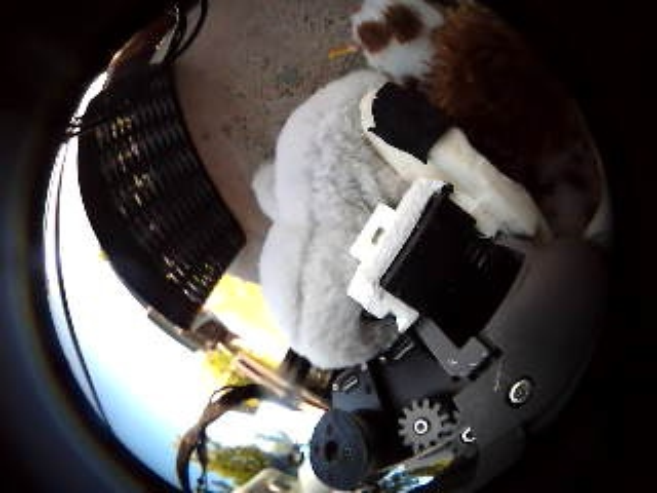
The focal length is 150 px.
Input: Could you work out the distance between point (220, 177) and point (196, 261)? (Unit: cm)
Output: Roughly 9.6 centimeters.
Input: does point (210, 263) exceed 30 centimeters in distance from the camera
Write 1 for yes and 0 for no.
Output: 0
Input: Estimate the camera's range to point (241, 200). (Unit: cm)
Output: The depth is 15.7 centimeters.
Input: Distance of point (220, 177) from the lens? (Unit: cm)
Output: Somewhere near 14.4 centimeters.
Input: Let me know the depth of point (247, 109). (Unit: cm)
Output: It's 8.7 centimeters away.
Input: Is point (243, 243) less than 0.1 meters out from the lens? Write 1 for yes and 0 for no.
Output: 0
